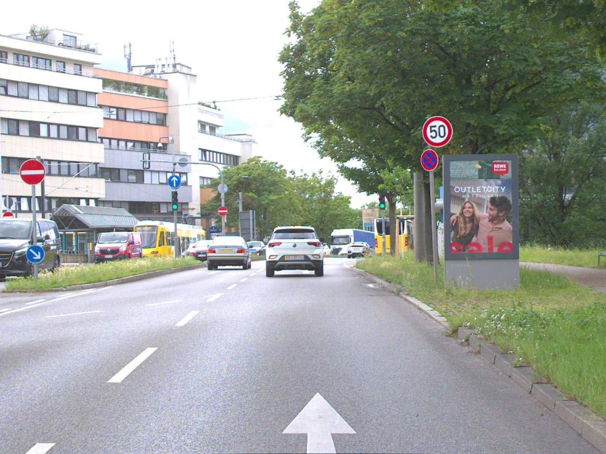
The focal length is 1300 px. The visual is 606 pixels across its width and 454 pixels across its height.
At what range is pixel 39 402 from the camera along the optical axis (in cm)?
1023

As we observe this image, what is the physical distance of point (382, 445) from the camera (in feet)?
27.3

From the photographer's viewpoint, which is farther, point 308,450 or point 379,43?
point 379,43

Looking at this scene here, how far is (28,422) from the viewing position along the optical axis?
30.3ft

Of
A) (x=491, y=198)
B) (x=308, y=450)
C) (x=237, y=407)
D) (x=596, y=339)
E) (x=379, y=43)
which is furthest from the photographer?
(x=379, y=43)

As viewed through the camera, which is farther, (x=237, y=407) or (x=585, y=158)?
(x=585, y=158)

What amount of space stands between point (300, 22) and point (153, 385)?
2444 cm

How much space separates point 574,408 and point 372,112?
82.9ft

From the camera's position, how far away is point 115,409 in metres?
9.86

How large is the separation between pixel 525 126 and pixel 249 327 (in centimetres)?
1055

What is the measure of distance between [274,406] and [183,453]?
1946 millimetres

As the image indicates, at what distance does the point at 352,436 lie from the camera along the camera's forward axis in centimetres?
874

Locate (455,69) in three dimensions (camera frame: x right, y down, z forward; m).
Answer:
(3.57, -3.67, 30.24)

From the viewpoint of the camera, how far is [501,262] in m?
24.1

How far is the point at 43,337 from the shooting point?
1607 cm

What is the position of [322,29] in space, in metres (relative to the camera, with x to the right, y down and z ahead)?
(0.52, -5.18, 34.17)

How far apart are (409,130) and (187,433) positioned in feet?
89.7

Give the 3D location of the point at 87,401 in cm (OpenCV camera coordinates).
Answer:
(-171, 137, 1031)

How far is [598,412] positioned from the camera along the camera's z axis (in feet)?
29.5

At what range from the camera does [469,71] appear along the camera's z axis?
26.7m

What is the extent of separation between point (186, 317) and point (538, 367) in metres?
8.21

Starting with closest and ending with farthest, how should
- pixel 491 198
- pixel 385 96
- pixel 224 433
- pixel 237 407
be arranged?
pixel 224 433 < pixel 237 407 < pixel 491 198 < pixel 385 96

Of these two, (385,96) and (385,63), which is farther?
(385,96)
